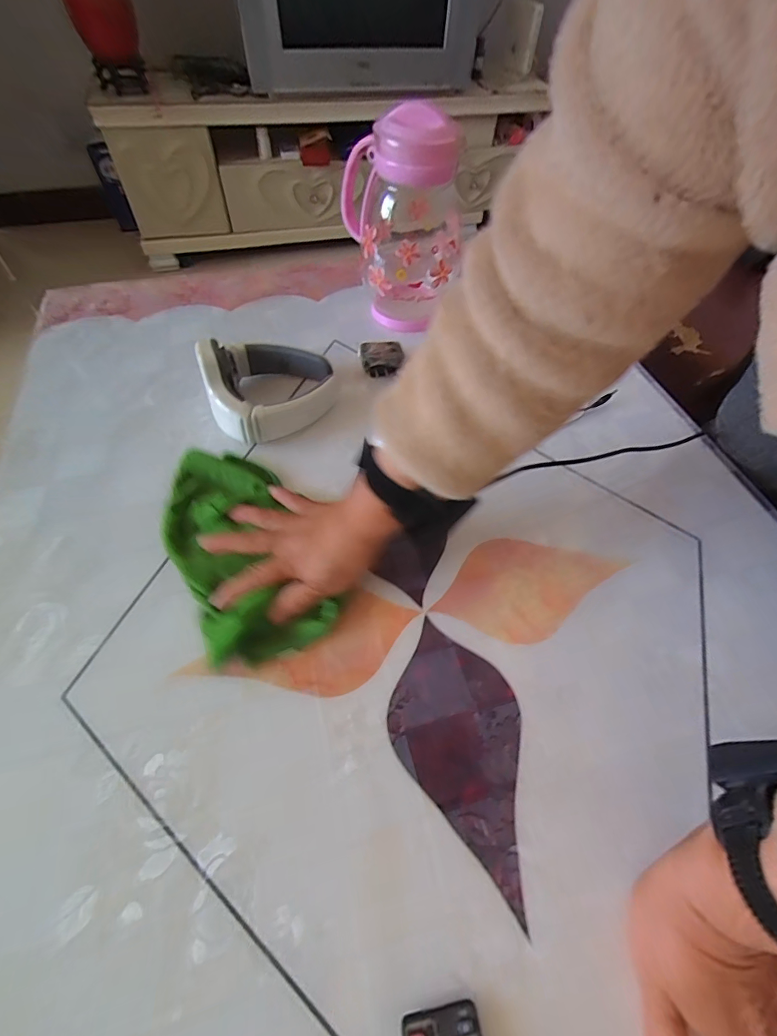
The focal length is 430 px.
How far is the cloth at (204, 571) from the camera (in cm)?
40.7
